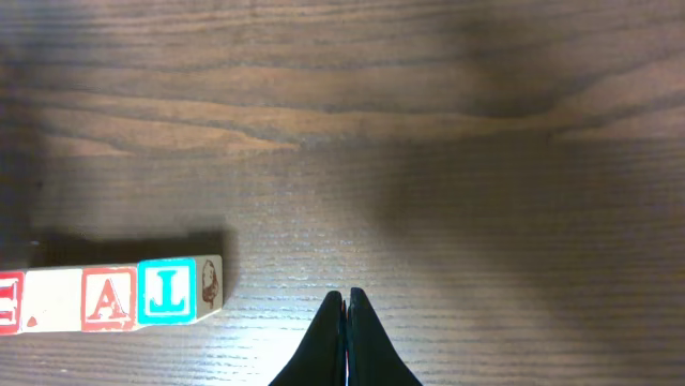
Q1. Need depth of the point at <559, 332> from the camera. Answer in millimeters.
A1. About 172 mm.

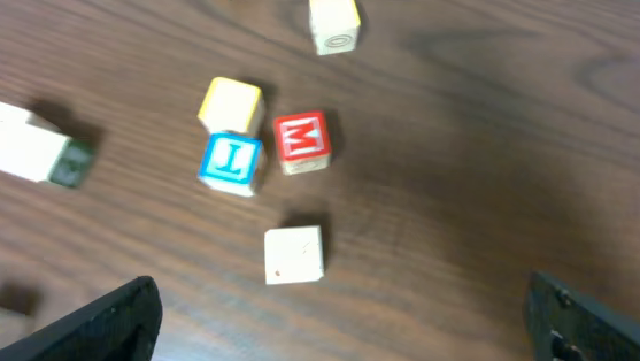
Q2. Need depth of the point at <213, 61> from the camera. Answer in millimeters.
A2. About 279 mm.

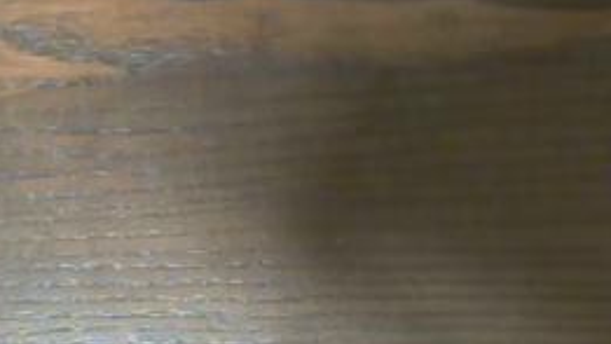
Q3. Need depth of the point at <33, 183> from the camera. Answer in millimeters.
A3. About 188 mm.

